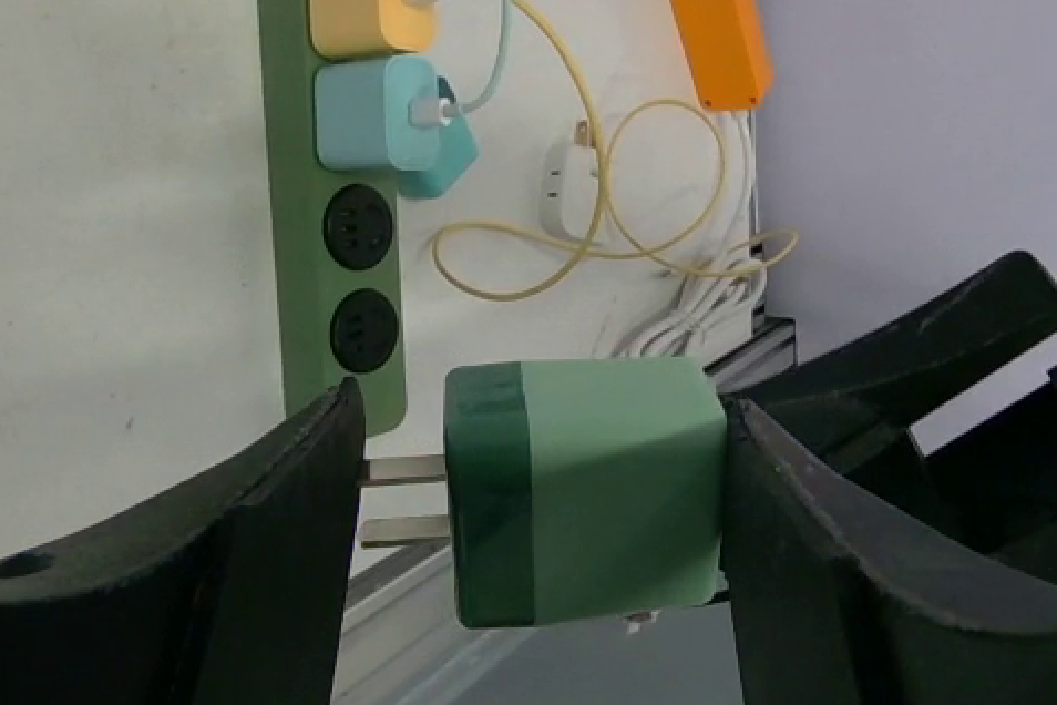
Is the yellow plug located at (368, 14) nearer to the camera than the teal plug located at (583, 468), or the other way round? teal plug
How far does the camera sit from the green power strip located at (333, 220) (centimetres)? 36
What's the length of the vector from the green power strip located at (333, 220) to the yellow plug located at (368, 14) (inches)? 3
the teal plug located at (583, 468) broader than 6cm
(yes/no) No
